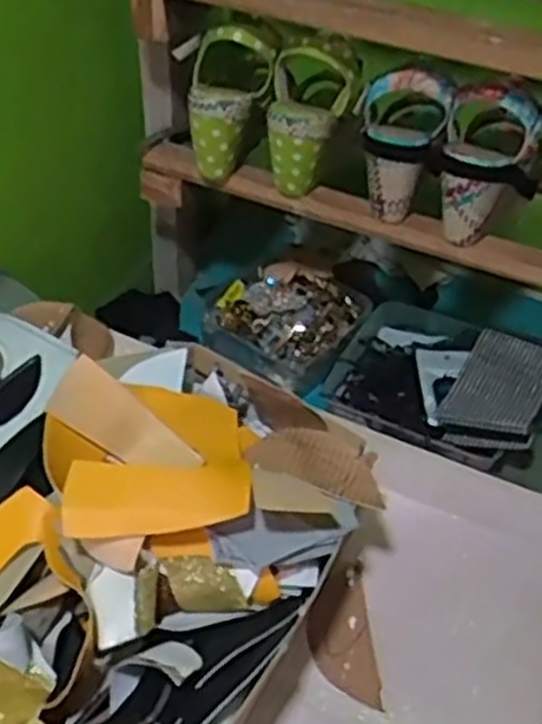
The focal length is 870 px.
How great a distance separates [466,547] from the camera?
0.713 metres

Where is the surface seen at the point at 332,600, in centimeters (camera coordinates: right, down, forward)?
(4.8, 18.4, 67.2)

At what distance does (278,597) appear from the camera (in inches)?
23.36

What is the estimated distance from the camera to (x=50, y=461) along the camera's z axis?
552 mm

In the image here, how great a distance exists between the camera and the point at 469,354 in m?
0.961

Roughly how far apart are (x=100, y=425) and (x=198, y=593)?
132 mm

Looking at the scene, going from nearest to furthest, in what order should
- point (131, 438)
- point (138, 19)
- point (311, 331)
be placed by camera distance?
point (131, 438), point (138, 19), point (311, 331)

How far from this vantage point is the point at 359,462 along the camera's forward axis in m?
0.631

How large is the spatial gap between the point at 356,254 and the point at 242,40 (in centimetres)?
44.4

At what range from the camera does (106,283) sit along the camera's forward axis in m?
1.083

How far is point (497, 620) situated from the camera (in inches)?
26.51

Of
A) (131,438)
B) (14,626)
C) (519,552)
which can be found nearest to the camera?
(14,626)

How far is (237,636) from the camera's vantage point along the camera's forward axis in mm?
585

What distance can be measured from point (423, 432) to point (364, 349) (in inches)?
5.60

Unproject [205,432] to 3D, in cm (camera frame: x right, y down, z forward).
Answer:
(-4.6, 5.0, 61.3)

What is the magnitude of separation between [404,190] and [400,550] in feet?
1.062

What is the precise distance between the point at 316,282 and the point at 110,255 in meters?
0.254

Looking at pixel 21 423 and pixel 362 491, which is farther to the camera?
pixel 21 423

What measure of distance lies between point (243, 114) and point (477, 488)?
407mm

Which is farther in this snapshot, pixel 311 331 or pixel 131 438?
pixel 311 331

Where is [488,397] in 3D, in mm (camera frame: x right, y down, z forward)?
(229, 38, 917)

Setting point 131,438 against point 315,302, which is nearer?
point 131,438

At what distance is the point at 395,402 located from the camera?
923 millimetres
